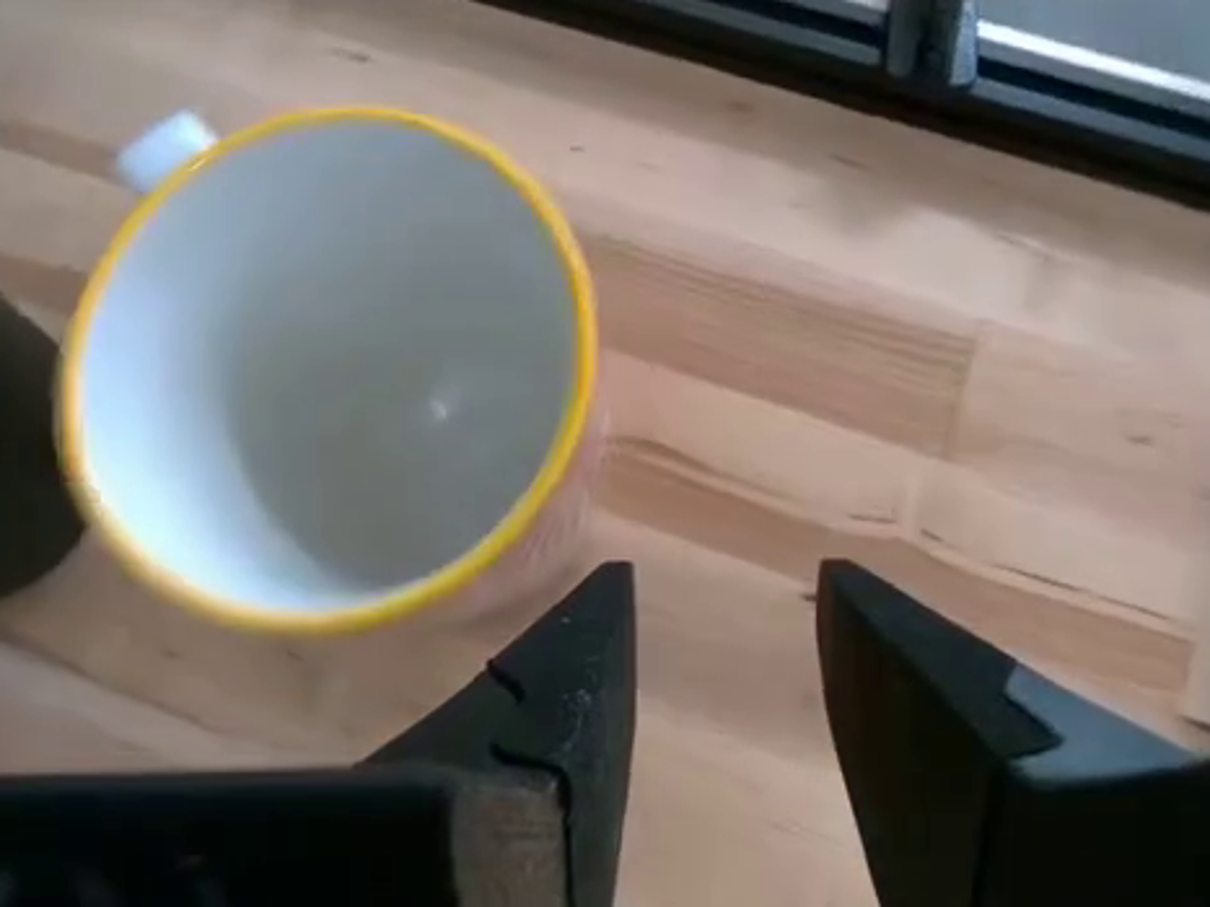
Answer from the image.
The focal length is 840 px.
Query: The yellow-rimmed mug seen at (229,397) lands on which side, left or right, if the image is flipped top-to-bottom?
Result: left
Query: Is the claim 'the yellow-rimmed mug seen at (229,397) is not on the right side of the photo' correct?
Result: yes
